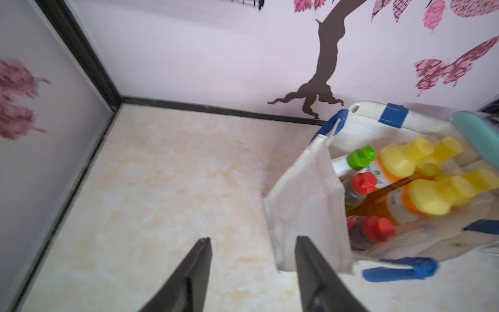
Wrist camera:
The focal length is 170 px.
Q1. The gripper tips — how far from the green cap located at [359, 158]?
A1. about 25.9 cm

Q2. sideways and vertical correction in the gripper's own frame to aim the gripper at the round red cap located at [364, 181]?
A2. right by 16.6 cm; down by 6.6 cm

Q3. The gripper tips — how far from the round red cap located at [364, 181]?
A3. about 23.0 cm

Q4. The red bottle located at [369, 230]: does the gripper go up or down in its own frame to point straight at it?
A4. down

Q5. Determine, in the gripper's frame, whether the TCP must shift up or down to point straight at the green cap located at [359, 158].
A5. down

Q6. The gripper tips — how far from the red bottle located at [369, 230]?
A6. about 21.4 cm

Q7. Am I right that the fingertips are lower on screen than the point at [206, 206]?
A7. yes

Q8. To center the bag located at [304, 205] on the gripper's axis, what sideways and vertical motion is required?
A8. right by 7.8 cm; down by 9.6 cm

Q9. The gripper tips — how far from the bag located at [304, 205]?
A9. about 18.1 cm

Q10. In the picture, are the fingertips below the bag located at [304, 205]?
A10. yes

